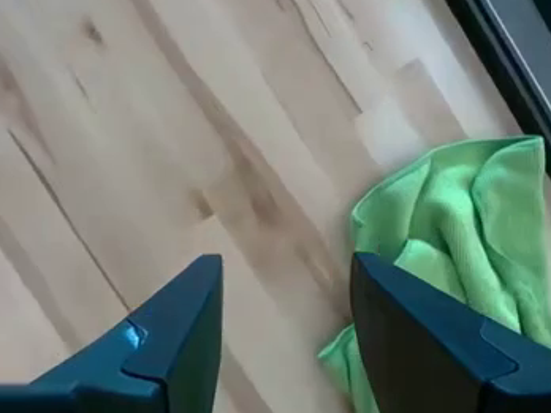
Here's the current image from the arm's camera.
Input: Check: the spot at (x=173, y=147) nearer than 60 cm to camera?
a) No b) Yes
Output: b) Yes
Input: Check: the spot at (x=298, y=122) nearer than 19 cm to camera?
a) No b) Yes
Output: a) No
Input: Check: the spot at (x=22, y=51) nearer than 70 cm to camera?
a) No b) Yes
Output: b) Yes
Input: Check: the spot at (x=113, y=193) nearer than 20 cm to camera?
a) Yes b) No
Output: b) No
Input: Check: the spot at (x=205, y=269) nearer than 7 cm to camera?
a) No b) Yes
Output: a) No
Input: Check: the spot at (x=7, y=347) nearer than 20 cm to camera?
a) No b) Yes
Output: a) No
